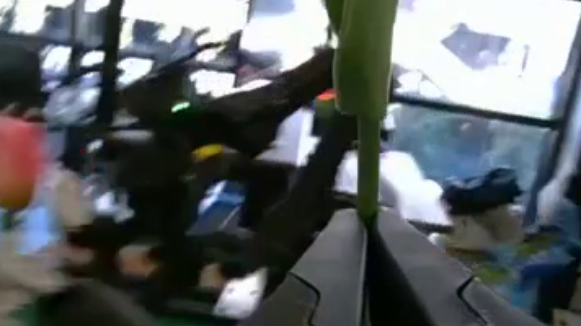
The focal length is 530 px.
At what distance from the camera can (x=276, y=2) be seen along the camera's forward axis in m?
3.131

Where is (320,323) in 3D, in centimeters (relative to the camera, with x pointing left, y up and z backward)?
(-0.4, -1.9, -6.2)

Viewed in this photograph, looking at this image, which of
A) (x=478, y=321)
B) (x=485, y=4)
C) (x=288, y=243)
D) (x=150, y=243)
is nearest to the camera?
(x=478, y=321)

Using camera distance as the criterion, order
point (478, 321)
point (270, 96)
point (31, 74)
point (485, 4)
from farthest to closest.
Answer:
point (485, 4) → point (31, 74) → point (270, 96) → point (478, 321)

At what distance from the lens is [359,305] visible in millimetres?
68

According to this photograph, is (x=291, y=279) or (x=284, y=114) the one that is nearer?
(x=291, y=279)

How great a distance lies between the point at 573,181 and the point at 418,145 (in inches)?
38.96

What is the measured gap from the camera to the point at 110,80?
3.606ft

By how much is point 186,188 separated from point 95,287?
0.109m

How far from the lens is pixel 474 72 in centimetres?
340.6

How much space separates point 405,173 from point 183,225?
99.9 centimetres

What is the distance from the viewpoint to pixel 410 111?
3.500 metres

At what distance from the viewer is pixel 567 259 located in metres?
0.673

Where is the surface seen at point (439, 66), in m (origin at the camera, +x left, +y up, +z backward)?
(-0.988, 0.642, -3.421)

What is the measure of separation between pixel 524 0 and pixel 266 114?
128.97 inches

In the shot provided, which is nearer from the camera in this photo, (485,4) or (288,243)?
(288,243)

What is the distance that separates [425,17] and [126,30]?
8.749 ft

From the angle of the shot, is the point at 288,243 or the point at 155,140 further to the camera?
the point at 288,243

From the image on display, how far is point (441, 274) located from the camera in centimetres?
7.3

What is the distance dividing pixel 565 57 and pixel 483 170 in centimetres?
90.6

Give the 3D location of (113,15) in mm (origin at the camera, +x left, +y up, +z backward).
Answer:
(354, 297, -1066)

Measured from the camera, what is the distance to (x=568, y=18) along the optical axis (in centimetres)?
326.8

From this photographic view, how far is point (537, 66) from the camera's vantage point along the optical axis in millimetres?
3355
